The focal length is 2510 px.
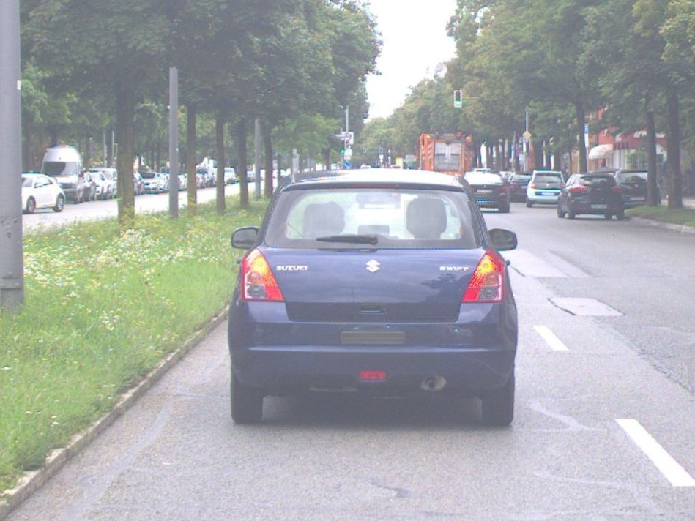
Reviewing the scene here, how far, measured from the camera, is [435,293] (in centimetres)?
1381

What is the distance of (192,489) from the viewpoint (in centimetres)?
1188

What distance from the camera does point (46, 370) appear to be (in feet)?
47.6

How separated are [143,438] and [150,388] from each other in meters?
2.07

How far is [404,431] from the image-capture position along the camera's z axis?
14.6 m

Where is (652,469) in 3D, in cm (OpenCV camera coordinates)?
(154, 105, 1265)

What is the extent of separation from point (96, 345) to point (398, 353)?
336 cm

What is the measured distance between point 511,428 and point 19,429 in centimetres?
326

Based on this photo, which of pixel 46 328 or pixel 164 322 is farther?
pixel 164 322

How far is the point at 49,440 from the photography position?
39.4ft

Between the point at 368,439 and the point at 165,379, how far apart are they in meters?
2.92

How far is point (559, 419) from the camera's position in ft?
50.2

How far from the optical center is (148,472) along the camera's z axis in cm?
1243

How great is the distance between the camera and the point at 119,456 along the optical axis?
13.0 m

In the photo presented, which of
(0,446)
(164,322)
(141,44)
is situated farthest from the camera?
(141,44)

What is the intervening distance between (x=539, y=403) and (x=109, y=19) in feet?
77.2

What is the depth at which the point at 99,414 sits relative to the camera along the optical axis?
13422 millimetres

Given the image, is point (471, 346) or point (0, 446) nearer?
point (0, 446)

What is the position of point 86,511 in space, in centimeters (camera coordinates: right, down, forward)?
(-114, 109, 1105)

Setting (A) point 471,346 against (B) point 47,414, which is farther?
(A) point 471,346

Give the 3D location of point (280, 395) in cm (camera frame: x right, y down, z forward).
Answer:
(-37, 74, 1381)

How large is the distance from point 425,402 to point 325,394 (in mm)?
939

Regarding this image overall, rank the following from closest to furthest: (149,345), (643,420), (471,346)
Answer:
1. (471,346)
2. (643,420)
3. (149,345)
